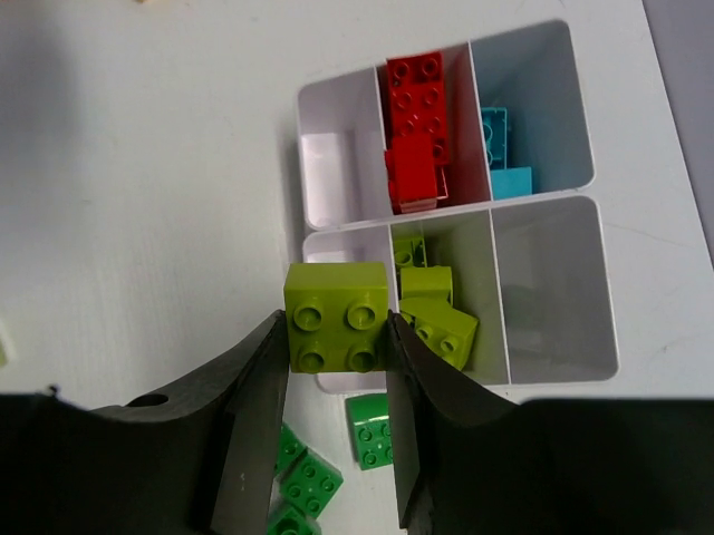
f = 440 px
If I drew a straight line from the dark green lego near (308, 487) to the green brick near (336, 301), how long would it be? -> 213 millimeters
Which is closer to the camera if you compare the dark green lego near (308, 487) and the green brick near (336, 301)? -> the green brick
